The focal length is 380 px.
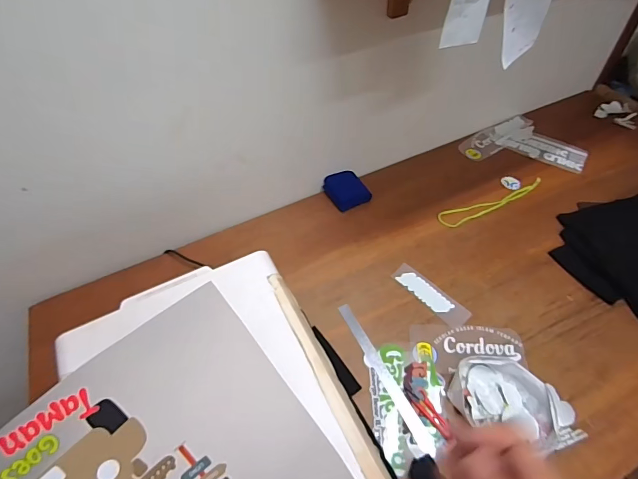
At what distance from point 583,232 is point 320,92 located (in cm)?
79.6

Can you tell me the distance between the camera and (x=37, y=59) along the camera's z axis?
0.651m

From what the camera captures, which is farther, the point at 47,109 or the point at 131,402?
the point at 47,109

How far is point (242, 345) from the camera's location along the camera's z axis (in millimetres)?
250

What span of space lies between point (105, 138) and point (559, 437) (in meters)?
1.080

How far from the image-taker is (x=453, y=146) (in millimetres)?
1315

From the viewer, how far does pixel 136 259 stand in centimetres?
98.2

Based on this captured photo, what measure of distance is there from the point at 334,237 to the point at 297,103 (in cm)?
38.0

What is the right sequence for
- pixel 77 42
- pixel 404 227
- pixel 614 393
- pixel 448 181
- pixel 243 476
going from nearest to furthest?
pixel 243 476
pixel 77 42
pixel 614 393
pixel 404 227
pixel 448 181

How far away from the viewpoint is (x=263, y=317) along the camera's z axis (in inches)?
27.65

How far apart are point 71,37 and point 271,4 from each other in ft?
1.358

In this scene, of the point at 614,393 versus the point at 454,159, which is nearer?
the point at 614,393

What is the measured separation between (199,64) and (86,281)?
1.847 feet

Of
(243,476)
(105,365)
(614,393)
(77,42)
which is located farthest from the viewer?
(614,393)

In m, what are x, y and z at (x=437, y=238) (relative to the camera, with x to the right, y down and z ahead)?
(0.318, -0.006, 1.014)

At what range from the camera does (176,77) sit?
2.725ft

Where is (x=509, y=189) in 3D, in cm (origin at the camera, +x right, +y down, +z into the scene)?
(59.0, -15.6, 115.5)

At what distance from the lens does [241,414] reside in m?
0.251

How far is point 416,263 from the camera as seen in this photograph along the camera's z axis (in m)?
0.986

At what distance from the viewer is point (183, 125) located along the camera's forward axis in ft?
2.959

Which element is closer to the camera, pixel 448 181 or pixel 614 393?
pixel 614 393

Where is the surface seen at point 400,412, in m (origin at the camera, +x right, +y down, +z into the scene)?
(0.163, 0.340, 0.770)

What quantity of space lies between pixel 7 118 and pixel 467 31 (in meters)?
0.778
